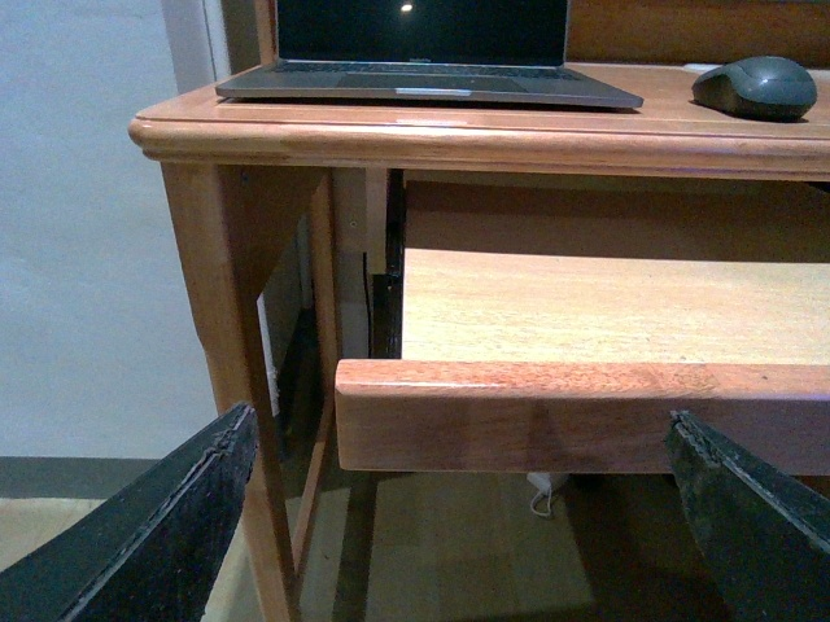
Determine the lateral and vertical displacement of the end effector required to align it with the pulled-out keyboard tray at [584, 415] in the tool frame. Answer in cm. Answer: right: 5.9 cm, then down: 6.7 cm
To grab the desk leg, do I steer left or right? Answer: left
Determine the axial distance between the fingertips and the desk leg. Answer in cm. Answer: 25.9 cm
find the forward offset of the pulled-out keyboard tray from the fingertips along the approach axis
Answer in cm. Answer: 8.1 cm
